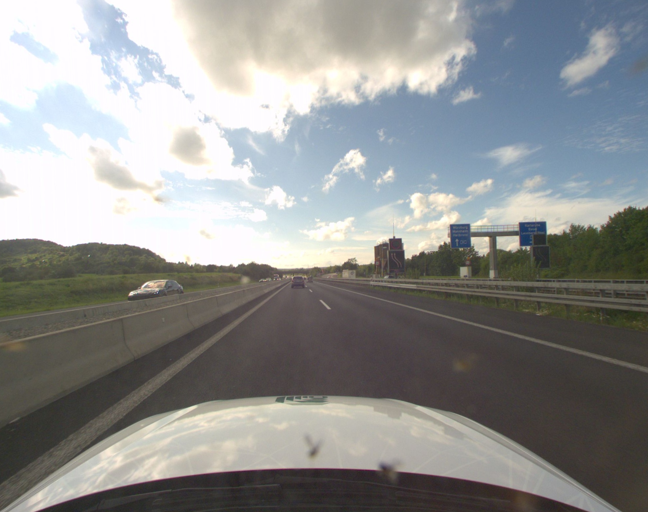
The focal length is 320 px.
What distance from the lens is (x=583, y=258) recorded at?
6592cm

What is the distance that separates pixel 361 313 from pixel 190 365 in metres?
8.53

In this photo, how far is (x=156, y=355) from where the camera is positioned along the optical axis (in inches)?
235

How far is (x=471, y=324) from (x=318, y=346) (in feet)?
18.0

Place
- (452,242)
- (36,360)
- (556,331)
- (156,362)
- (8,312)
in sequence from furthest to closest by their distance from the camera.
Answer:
(452,242)
(8,312)
(556,331)
(156,362)
(36,360)

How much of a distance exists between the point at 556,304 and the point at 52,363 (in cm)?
1739

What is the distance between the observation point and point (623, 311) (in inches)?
426

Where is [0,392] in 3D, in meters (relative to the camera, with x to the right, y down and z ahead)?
(-3.49, 1.45, 3.07)

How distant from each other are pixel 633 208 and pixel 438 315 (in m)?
64.4

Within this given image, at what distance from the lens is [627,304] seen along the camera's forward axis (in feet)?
32.0

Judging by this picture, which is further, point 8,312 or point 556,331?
point 8,312

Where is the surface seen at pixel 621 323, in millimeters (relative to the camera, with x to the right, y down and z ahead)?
(8586, 1970, 9980)

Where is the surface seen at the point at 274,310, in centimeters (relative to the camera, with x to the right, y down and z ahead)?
(-230, 248, 1431)

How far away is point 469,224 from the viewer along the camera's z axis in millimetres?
48582

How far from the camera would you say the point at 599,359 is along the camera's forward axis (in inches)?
230

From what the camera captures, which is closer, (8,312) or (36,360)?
(36,360)

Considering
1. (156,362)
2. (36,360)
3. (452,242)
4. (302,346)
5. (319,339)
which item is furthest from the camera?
(452,242)

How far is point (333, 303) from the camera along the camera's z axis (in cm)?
1783

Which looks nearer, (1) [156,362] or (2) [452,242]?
(1) [156,362]

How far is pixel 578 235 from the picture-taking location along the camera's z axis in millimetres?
72178

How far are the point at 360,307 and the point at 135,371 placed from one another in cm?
1150

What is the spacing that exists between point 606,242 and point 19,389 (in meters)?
75.1

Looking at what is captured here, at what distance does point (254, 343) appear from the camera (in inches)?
286
